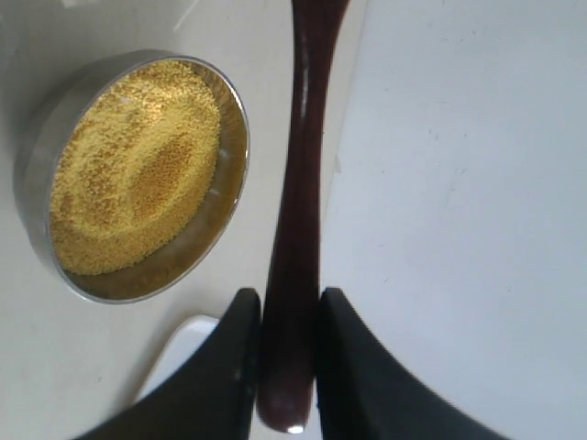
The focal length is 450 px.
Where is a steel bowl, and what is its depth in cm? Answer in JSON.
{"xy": [143, 280], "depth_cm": 27.7}
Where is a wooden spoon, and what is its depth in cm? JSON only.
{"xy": [288, 336], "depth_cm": 10.3}
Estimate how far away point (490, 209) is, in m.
0.49
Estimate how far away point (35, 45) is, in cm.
22.5
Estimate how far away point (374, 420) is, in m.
0.06
